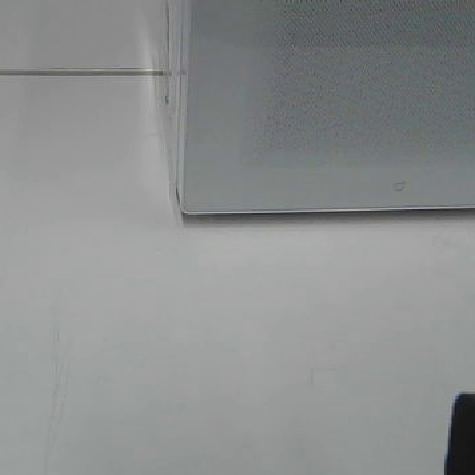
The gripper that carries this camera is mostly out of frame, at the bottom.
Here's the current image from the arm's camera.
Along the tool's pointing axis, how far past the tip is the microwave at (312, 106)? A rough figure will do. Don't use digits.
fifteen inches
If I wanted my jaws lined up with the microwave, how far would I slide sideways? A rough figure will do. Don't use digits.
right: three inches
